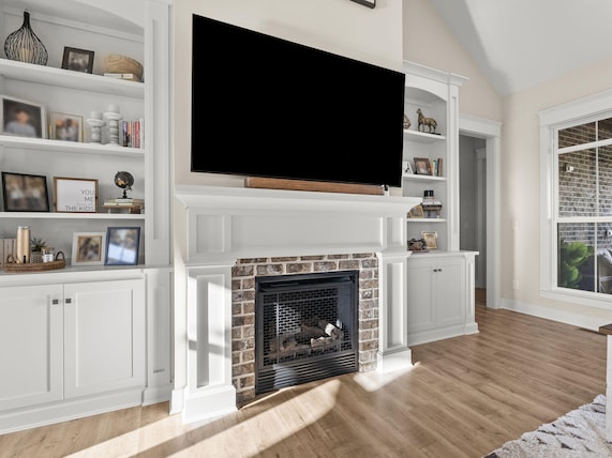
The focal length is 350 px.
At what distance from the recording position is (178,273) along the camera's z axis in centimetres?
214

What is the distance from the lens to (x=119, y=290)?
213 cm

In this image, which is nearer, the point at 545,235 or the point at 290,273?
the point at 290,273

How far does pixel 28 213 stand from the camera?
210 centimetres

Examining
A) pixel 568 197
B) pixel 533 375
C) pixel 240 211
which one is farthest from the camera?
pixel 568 197

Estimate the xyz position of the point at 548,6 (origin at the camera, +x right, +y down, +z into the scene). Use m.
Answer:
(2.42, -2.22, 3.41)

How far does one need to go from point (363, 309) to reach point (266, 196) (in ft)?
3.81

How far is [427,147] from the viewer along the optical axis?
3.84 m

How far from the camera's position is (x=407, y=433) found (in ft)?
6.02

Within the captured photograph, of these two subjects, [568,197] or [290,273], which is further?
[568,197]

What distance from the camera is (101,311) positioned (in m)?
2.09

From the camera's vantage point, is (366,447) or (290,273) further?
(290,273)

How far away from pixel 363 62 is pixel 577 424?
8.66 feet

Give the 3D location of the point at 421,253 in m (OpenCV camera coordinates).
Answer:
(1.14, 0.24, 3.39)

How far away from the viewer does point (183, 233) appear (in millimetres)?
2116

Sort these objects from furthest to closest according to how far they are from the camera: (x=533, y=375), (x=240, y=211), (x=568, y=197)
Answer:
(x=568, y=197)
(x=533, y=375)
(x=240, y=211)

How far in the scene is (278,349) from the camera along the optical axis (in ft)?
7.91

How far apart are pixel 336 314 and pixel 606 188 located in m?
3.25

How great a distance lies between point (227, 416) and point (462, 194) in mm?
5431

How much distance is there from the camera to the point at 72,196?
7.65ft

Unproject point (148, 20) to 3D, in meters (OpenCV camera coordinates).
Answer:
(-1.02, -1.35, 2.28)

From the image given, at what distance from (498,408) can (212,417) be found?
1706 millimetres

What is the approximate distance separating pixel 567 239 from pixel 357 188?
301cm
